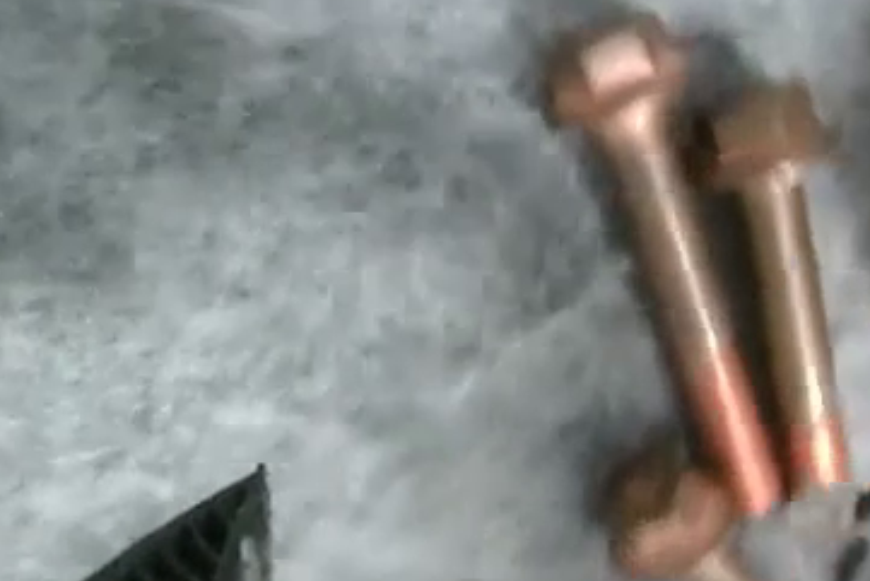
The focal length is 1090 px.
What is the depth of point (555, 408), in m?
0.160
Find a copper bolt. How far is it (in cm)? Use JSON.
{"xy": [769, 136], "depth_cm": 14.5}
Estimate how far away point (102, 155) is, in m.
0.143
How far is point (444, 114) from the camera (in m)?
0.150
